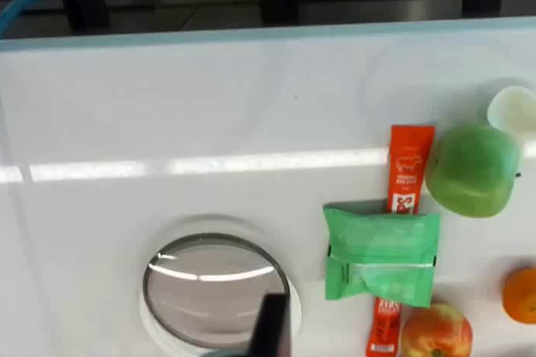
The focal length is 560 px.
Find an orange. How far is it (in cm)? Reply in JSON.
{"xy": [530, 296], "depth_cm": 52.2}
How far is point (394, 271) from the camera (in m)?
0.513
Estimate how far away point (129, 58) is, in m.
0.416
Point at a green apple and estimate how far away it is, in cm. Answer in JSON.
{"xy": [472, 169], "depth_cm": 43.6}
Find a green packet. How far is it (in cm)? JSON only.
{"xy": [381, 253], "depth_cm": 50.2}
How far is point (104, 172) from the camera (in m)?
0.464
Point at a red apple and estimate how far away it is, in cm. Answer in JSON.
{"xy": [437, 337], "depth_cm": 53.9}
